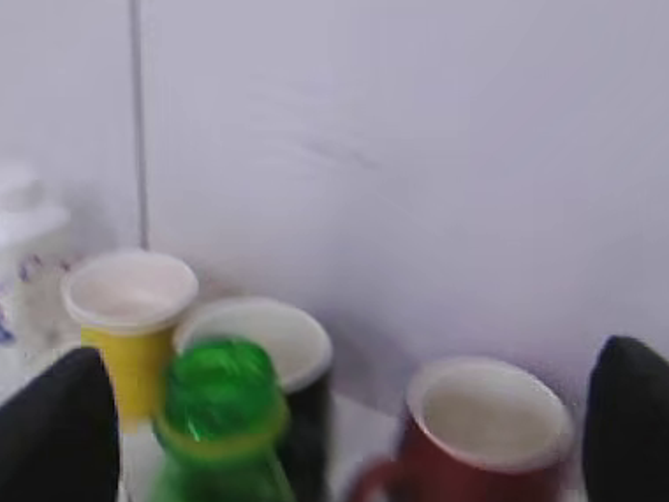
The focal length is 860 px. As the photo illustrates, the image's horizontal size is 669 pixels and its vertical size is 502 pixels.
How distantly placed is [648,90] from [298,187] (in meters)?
0.21

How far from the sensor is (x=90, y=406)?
110 mm

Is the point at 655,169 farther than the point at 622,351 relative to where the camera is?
Yes

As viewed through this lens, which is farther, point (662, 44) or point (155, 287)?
point (155, 287)

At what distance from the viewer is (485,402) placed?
459 millimetres

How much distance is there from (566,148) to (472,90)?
0.178 ft

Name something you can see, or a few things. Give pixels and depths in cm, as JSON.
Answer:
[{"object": "red mug", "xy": [477, 465], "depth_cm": 38.7}]

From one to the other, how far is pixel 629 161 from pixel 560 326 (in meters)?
0.10

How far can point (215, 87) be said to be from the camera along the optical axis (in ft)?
1.66

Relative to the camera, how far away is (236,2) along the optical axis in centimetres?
47.2

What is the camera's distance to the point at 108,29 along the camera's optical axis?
52.6 cm

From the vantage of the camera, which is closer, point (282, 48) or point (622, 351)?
point (622, 351)

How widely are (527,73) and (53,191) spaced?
359mm

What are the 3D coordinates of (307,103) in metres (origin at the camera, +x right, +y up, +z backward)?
(-0.015, 0.082, -0.478)

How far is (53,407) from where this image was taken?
3.97 inches

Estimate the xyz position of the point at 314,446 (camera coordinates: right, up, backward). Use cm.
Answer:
(-0.9, -9.2, -41.0)

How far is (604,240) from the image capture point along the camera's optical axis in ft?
1.40

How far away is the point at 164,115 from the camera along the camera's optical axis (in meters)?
0.53
